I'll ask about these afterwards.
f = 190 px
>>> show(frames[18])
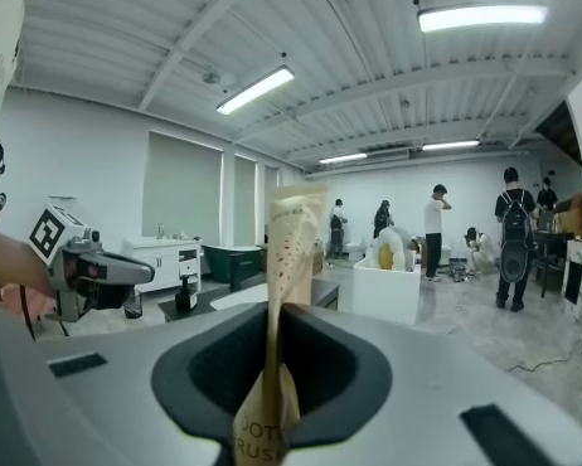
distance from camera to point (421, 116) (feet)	9.0
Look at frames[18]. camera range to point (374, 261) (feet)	8.7
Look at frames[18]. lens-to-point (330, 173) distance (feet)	17.8
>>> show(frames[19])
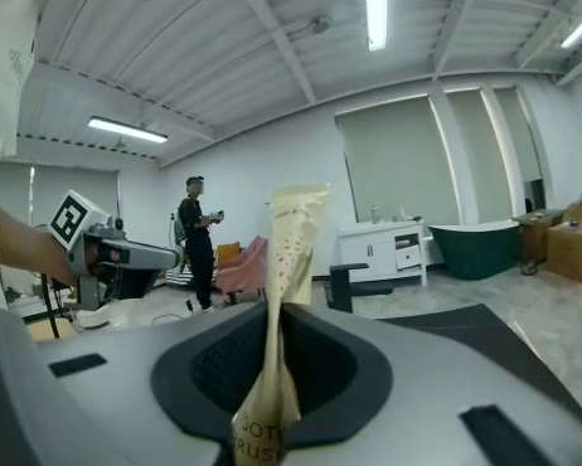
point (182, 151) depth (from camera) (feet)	11.4
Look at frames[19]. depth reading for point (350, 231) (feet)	7.6
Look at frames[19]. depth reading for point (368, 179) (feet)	9.0
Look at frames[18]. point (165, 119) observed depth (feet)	7.7
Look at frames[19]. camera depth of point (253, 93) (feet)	7.6
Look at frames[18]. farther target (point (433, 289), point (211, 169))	point (211, 169)
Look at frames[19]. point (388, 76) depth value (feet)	6.8
